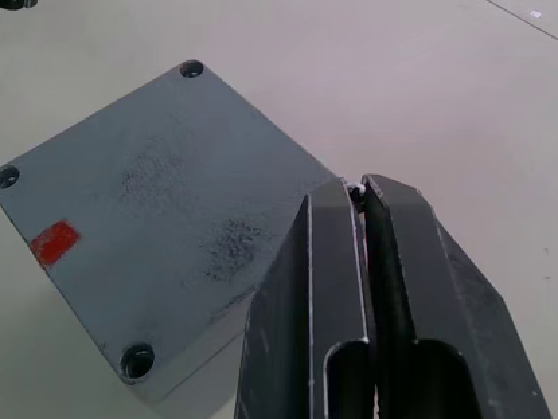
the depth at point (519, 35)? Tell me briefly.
Somewhere near 24.7 cm.
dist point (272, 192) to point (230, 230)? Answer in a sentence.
That's roughly 1.4 cm.
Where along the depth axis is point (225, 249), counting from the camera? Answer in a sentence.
The camera is 12.8 cm from point (225, 249).
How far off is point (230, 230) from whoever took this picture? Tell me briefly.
13.0 cm.
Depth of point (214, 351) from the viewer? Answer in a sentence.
That's 12.9 cm.
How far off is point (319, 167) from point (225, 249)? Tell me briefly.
approx 3.3 cm
